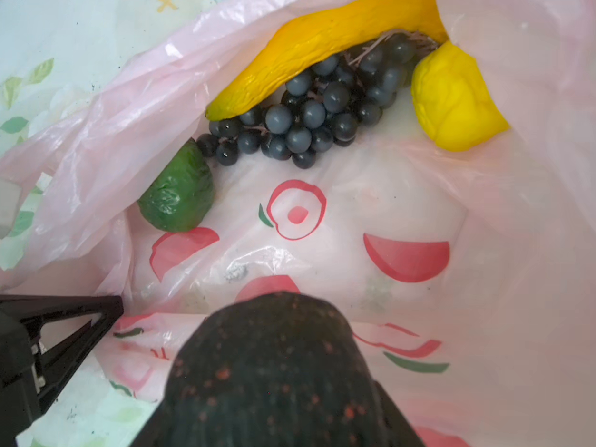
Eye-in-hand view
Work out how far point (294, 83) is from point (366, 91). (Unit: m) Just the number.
0.052
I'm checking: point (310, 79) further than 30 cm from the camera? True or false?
False
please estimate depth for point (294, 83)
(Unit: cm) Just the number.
21.3
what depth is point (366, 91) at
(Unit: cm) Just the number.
22.5
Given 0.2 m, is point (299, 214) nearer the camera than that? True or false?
False
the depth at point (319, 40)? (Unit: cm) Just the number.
18.4
